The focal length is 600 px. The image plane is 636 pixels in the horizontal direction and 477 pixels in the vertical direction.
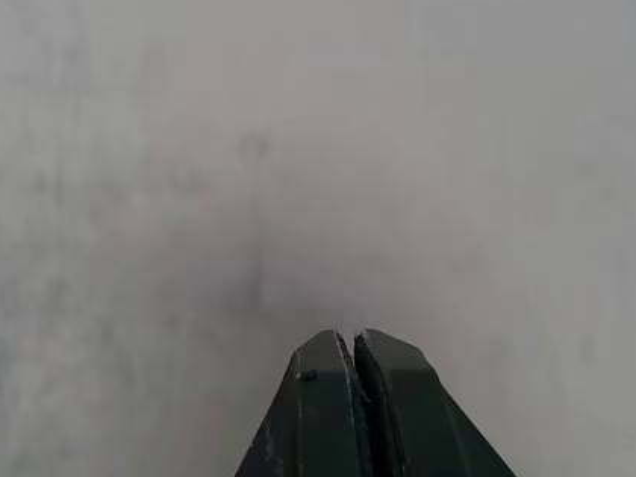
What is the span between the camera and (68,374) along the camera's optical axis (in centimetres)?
11.8

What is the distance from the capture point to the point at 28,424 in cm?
11.0

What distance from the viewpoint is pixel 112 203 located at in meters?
0.144

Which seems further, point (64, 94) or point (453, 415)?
point (64, 94)

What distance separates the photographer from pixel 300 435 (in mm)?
65

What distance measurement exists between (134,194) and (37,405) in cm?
5.7

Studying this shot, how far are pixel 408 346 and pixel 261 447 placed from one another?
0.028 meters

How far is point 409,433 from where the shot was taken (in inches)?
2.58

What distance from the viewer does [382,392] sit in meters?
0.072

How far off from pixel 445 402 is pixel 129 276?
0.088 metres

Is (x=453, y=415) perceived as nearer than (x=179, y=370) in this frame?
Yes

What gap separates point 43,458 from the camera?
108 millimetres

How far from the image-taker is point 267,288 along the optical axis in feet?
0.480

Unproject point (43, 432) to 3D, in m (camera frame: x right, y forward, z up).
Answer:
(-0.054, 0.111, -0.038)

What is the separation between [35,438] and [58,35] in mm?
111

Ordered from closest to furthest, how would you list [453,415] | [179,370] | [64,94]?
[453,415] → [179,370] → [64,94]

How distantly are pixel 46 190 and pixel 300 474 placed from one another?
107mm

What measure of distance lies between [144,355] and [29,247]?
0.036 metres

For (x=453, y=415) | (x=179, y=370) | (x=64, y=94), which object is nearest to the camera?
(x=453, y=415)

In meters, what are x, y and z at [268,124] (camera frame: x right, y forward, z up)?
(-0.014, 0.173, 0.032)

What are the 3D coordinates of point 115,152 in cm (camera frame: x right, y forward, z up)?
(-5.2, 15.2, 2.2)

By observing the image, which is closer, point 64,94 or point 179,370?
point 179,370

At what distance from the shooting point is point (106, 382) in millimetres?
120
